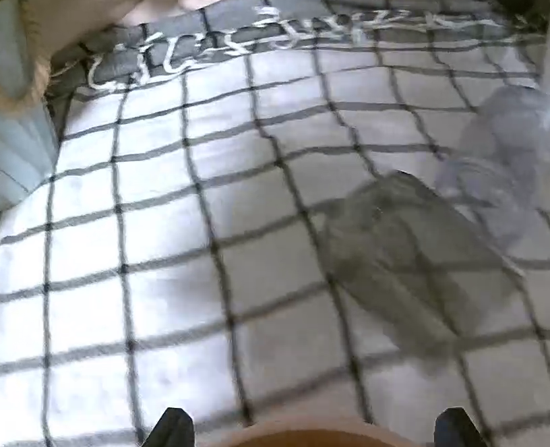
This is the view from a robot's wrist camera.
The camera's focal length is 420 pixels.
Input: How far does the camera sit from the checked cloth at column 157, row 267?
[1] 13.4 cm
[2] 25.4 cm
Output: [2] 25.4 cm
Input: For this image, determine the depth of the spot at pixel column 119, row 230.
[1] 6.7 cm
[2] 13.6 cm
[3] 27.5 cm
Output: [3] 27.5 cm
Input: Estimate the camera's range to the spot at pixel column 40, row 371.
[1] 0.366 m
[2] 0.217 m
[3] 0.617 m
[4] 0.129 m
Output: [2] 0.217 m
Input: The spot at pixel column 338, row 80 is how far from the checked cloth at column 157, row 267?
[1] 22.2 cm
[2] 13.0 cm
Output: [1] 22.2 cm
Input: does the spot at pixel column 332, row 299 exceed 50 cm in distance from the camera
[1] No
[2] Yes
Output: [1] No
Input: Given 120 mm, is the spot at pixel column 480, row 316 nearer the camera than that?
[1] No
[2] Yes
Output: [1] No
